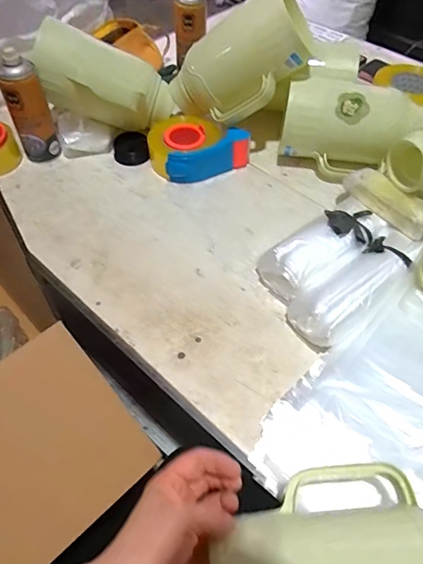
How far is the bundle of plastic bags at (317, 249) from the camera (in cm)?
64.7
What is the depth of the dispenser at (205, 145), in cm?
79.5
